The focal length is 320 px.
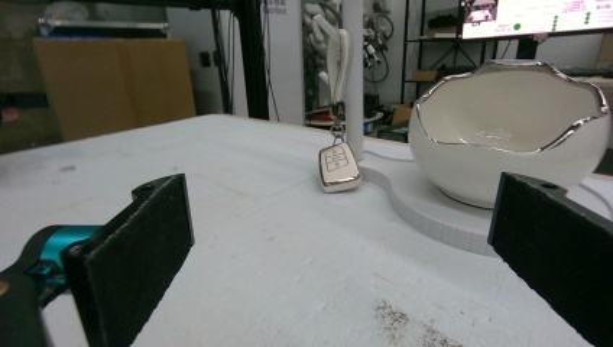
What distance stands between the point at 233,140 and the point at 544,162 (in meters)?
0.428

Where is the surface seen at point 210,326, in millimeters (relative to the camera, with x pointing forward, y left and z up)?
(166, 51, -81)

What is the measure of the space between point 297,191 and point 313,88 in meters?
2.998

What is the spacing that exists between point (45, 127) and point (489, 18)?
2.844m

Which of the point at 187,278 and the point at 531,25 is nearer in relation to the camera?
the point at 187,278

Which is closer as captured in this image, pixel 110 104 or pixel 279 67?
pixel 110 104

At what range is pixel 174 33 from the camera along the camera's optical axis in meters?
2.381

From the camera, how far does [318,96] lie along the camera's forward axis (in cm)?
334.0

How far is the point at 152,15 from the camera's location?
2.201m

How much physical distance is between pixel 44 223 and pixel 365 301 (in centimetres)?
29.1

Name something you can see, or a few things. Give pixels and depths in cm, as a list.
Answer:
- bright screen (539, 16): 129.5 cm

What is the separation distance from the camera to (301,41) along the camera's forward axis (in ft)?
8.652

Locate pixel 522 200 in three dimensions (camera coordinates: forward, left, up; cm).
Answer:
(8.0, -5.6, -0.7)

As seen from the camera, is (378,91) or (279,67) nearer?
(279,67)

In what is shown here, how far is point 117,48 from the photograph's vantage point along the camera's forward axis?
169.5cm

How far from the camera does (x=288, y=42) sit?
2.549 meters

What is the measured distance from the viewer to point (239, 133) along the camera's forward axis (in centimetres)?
56.4

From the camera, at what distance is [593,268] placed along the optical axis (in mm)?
63
